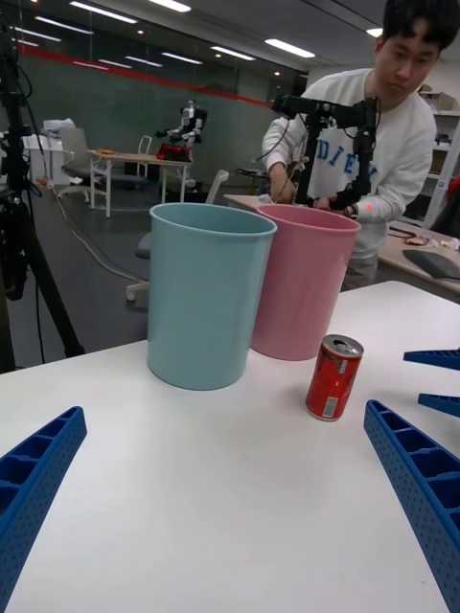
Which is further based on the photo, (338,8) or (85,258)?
(338,8)

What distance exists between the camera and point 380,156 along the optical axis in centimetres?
108.0

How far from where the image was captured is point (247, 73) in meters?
5.489

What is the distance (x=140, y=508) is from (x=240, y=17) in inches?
220.73

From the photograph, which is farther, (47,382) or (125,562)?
(47,382)

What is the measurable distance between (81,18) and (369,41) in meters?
3.486

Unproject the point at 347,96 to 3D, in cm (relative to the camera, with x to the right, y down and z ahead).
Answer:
(33.5, -59.9, 105.4)

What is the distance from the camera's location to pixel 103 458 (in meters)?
0.350

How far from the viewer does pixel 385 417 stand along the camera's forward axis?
14.7cm

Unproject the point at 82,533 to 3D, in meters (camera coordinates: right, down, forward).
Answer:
(-0.112, 0.172, 0.286)

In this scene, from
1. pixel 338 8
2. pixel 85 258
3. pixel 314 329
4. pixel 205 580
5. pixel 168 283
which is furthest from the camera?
pixel 338 8

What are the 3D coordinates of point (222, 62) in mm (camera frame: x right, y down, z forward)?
(-82, -3484, 5289)

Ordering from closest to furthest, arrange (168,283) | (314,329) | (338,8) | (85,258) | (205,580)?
(205,580) < (168,283) < (314,329) < (85,258) < (338,8)

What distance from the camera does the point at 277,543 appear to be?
1.011 feet

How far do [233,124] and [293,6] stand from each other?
173.8cm

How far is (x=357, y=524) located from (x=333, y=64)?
251.97 inches

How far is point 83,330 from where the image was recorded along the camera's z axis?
6.722 ft

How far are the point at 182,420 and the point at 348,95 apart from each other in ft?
3.424

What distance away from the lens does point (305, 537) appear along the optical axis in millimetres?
317

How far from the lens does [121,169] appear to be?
15.645ft

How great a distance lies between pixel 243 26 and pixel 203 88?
92.6 centimetres

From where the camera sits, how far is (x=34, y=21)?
4233 millimetres
